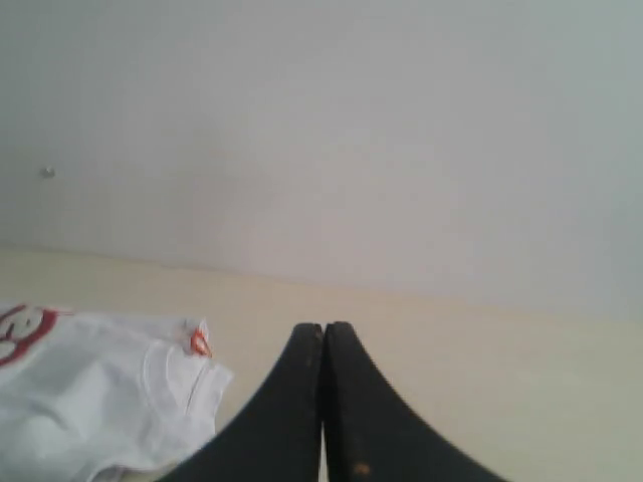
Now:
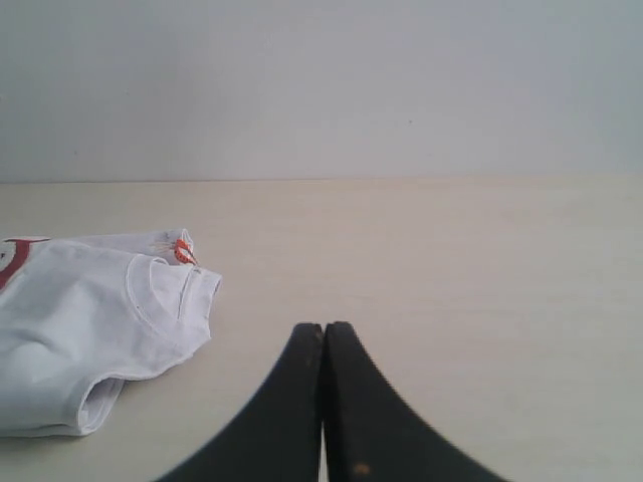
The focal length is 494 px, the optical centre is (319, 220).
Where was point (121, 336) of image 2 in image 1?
[129, 422]
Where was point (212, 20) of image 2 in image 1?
[260, 133]
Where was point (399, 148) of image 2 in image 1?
[416, 267]
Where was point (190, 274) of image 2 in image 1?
[204, 367]
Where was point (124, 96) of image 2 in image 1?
[167, 187]
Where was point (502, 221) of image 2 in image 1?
[513, 355]
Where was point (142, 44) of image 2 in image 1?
[193, 144]
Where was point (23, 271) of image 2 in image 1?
[45, 341]
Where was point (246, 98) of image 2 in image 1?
[279, 203]
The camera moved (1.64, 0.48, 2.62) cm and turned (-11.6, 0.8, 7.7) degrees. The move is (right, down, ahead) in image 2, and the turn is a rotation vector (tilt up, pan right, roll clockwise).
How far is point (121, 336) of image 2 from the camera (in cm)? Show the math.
In image 1: (129, 422)
Lens distortion: small
With the camera's turn undone = (129, 422) rotated by (11.6, -0.8, -7.7) degrees = (154, 336)
Shift in x = 154 − 121 = 33 px
Pixels from centre = 154 − 319 = -165 px
Depth = (focal length × move right − pixels from centre × move ahead) / shift = (494 × 1.64 − (-165) × 2.62) / 33 = (810.16 − (-432.3)) / 33 = 1242.46 / 33 = 37.7 cm
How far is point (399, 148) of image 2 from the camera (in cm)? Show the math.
In image 1: (416, 267)
Lens distortion: small
With the camera's turn undone = (416, 267) rotated by (11.6, -0.8, -7.7) degrees = (408, 154)
Shift in x = 408 − 399 = 9 px, too small to triangulate
Depth ≈ 68.0 cm
